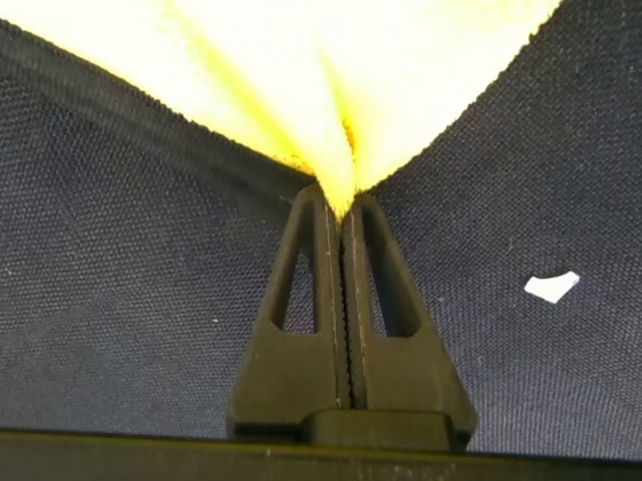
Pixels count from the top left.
1. The spot at pixel 360,136 — depth? Report lengths in mm. Just the number.
112
2. depth of the spot at pixel 570,26
Report lengths in mm. Just the number.
106
3. I want to know how far the spot at pixel 91,321 is from the camera. Report lengths in mm. Just the number.
151
4. Check which of the spot at pixel 408,19 and the spot at pixel 15,307 is farther from the camera.
spot at pixel 15,307
